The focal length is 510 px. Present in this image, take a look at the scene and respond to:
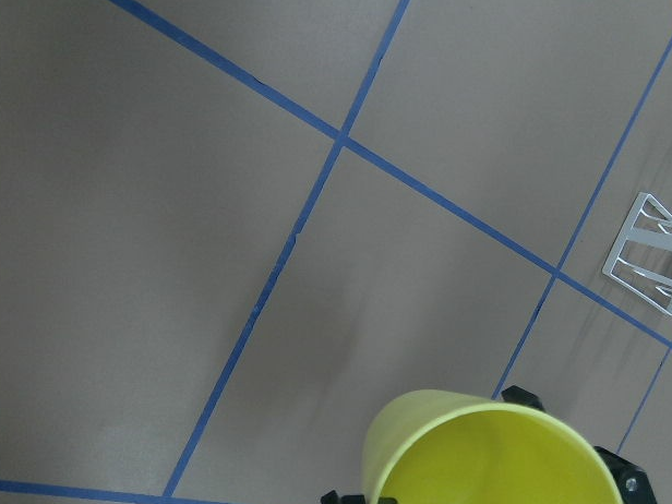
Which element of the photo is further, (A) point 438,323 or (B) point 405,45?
(A) point 438,323

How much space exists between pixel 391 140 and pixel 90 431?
39.1 centimetres

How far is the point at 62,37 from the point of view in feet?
1.183

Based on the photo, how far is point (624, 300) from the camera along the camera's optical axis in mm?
805

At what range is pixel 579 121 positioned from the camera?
647mm

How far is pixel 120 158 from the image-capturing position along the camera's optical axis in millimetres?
399

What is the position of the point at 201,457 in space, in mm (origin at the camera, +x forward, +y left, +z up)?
(502, 134, -204)

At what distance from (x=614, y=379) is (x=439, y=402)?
73.7 centimetres

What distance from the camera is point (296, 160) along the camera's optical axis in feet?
1.550

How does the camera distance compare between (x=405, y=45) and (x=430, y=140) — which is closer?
(x=405, y=45)

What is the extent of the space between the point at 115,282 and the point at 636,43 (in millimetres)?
692

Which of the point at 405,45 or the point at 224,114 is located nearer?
the point at 224,114

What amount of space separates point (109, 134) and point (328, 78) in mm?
197

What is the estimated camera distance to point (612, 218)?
2.407 ft

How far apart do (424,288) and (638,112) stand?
40.7cm

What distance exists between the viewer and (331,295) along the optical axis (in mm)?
529

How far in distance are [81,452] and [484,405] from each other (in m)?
0.372

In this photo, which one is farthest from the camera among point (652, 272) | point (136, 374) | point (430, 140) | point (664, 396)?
point (664, 396)

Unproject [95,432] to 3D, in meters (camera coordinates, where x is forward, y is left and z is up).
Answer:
(0.444, 0.212, -0.159)

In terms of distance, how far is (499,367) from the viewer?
694 mm

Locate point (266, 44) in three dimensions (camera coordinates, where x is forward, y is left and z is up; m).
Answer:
(0.432, 0.059, 0.177)

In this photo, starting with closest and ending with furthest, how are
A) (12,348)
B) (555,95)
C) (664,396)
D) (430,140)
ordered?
(12,348), (430,140), (555,95), (664,396)

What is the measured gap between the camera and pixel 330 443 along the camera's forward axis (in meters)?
0.580
